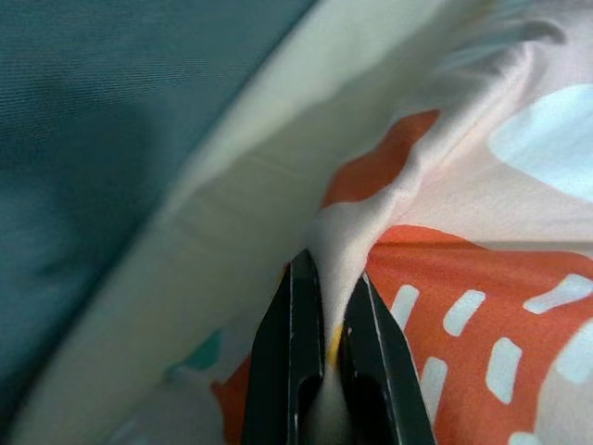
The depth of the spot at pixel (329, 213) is 8.8 centimeters.
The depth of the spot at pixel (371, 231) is 8.5 centimeters.
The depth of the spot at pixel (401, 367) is 7.1 centimeters.
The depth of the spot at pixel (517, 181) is 11.5 centimeters.
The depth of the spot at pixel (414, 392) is 6.8 centimeters.
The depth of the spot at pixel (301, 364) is 6.9 centimeters.
